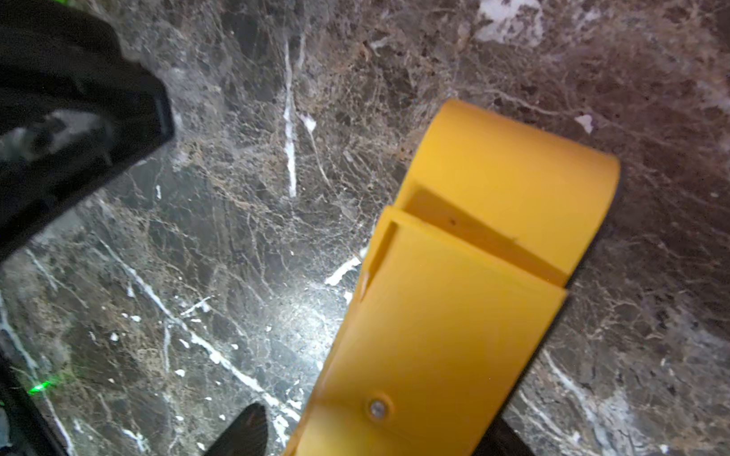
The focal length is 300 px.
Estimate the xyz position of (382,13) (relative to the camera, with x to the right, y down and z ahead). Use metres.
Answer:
(0.010, -0.107, 0.168)

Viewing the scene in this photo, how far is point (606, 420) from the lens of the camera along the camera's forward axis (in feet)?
0.477

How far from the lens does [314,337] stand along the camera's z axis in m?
0.189

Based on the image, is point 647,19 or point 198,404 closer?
point 647,19

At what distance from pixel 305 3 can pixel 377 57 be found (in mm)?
54

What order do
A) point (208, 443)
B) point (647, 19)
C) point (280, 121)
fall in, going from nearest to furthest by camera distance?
point (647, 19) → point (280, 121) → point (208, 443)

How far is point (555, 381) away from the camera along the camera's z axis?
15.1 cm

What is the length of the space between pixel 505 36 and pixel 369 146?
0.082 metres

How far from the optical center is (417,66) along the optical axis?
0.537 feet

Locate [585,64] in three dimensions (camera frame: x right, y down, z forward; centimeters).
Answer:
(10.2, -7.0, 14.3)

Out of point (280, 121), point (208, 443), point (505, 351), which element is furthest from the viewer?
point (208, 443)

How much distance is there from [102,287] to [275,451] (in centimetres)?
18.5

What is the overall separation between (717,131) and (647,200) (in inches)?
1.38

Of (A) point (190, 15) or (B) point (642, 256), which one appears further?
(A) point (190, 15)

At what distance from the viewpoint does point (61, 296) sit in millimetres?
256

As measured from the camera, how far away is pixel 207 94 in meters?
0.202

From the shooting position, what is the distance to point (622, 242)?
141 millimetres

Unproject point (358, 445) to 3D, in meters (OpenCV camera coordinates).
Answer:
(-0.002, 0.050, 0.071)

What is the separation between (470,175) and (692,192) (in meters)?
0.139

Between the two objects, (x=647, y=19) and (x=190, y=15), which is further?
(x=190, y=15)

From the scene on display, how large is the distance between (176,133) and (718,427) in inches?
13.24

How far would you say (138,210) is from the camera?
0.225 metres

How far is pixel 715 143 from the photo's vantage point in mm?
130
